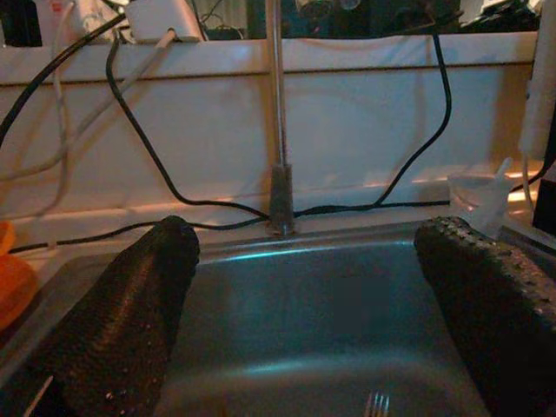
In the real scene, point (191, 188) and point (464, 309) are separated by 42cm, point to point.
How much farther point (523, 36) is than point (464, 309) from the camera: 37cm.
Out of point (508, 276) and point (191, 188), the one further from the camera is point (191, 188).
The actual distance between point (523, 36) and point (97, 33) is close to 53cm.
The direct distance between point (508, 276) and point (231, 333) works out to 40cm.
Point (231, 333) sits 43cm from the camera.
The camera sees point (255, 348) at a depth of 44cm.
